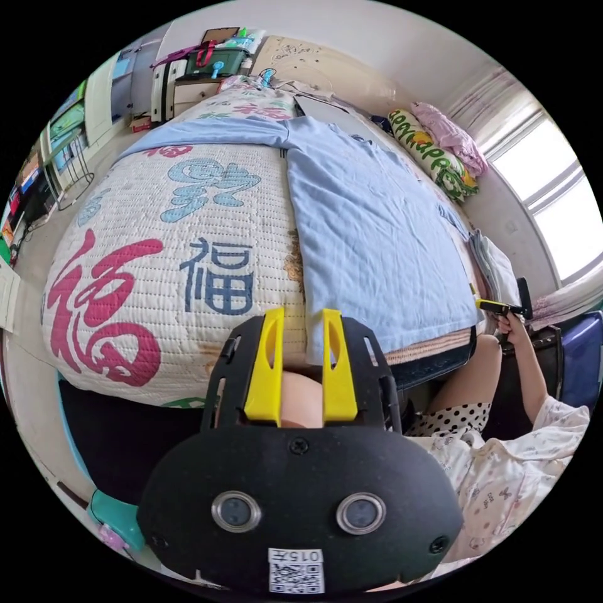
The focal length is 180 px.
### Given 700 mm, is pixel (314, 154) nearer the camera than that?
Yes.

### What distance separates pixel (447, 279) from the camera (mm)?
386 mm.

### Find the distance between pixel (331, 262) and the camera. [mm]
251 mm.

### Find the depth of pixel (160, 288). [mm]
164 mm.

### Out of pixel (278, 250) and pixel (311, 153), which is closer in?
Pixel (278, 250).

